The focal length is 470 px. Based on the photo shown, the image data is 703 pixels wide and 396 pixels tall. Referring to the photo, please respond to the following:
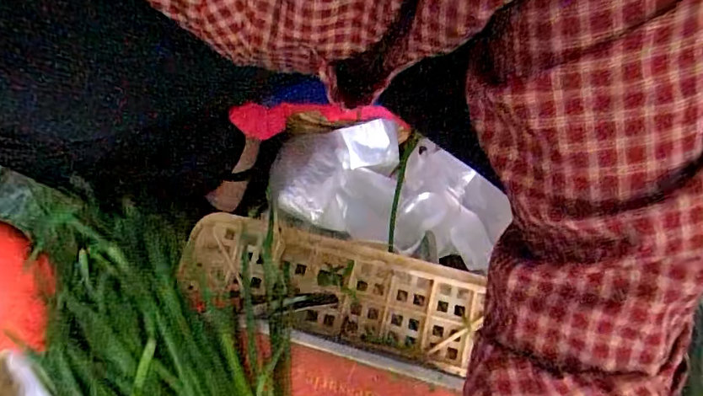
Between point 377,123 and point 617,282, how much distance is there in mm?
438

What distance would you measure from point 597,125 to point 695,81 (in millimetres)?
37

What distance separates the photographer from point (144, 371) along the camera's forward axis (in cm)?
35.8

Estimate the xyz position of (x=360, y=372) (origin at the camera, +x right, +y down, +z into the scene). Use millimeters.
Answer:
(8, 159, 425)

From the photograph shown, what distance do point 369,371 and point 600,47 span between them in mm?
337

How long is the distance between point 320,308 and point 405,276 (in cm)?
10.3

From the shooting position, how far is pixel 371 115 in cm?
61.8

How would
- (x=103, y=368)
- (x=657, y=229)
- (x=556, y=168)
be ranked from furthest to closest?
(x=103, y=368), (x=556, y=168), (x=657, y=229)

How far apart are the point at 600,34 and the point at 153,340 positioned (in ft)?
1.190

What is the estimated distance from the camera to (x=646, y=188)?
187 mm

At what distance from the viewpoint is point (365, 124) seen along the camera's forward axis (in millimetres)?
613

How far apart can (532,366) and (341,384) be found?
234 millimetres

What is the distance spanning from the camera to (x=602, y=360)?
0.215 metres

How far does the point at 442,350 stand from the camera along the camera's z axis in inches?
19.82

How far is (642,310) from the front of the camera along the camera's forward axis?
205 mm

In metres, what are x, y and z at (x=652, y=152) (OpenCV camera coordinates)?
(0.120, -0.018, 0.186)

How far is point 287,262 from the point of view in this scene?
544 mm

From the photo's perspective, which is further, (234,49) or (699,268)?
(234,49)

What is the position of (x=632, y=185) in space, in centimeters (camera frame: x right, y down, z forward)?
(11.3, -0.5, 18.9)

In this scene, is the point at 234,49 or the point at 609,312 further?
the point at 234,49

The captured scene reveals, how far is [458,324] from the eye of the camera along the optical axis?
51.2 centimetres

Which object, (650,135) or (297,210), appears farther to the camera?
(297,210)

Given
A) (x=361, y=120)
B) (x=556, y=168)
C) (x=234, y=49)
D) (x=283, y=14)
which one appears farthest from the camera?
(x=361, y=120)
